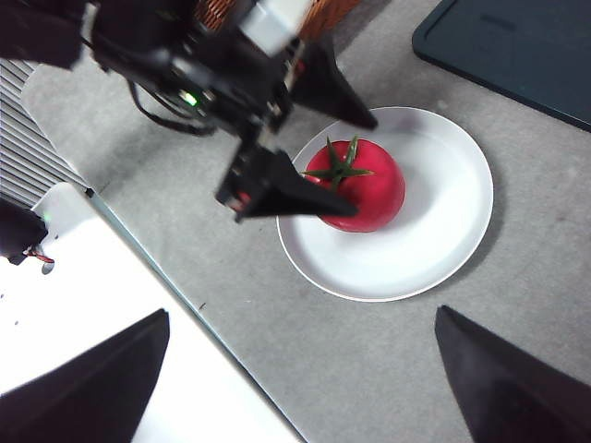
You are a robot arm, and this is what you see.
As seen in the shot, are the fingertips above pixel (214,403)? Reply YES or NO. YES.
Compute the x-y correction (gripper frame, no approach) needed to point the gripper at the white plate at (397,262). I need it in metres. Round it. To line the gripper up with the white plate at (397,262) in its own frame, it should move 0.08 metres right and 0.09 metres down.
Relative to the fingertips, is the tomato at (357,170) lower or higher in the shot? In the shot, the tomato at (357,170) appears higher than the fingertips.
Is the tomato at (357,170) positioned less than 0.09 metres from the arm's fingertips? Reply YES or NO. NO.
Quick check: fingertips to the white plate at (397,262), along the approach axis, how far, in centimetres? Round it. 21 centimetres from the fingertips.
